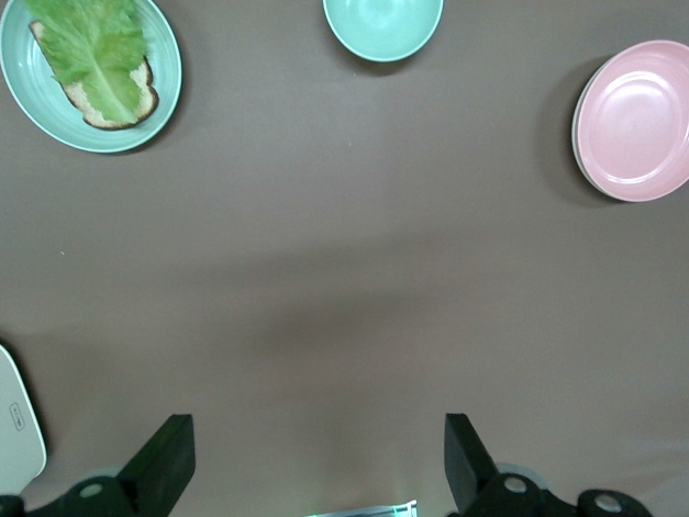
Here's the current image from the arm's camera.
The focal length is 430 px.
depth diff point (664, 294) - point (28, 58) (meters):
0.128
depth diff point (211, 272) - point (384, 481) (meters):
-0.092
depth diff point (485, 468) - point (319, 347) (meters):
-0.498
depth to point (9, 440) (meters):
0.564
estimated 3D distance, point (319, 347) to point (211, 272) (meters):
0.183
